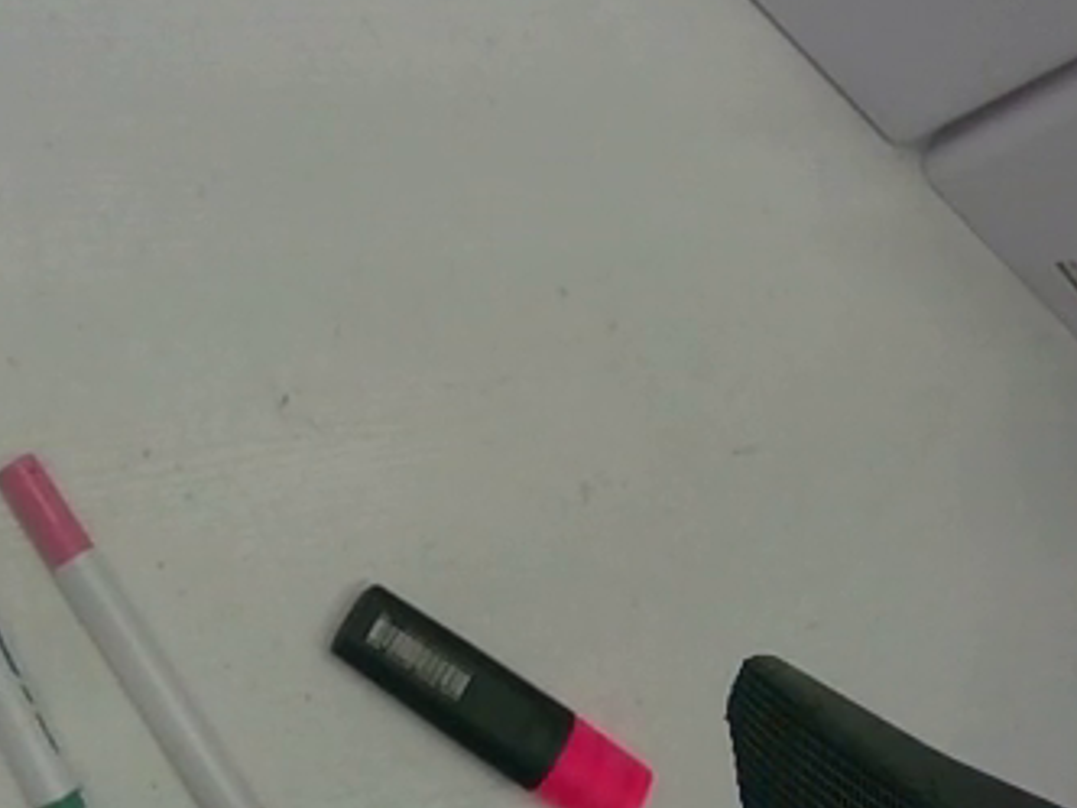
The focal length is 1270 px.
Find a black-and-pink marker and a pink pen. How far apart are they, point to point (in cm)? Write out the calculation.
Black-and-pink marker: at (446, 679), depth: about 36.5 cm
Pink pen: at (186, 738), depth: about 34.2 cm
Gap across the image: about 7.2 cm
Depth gap = 36.5 - 34.2 = 2.3 cm
Straight-line distance = sqrt(gap across the image^2 + depth gap^2) = sqrt(7.2^2 + 2.3^2) = 7.6 cm
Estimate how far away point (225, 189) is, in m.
0.374
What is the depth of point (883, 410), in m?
0.451
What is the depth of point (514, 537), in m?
0.393
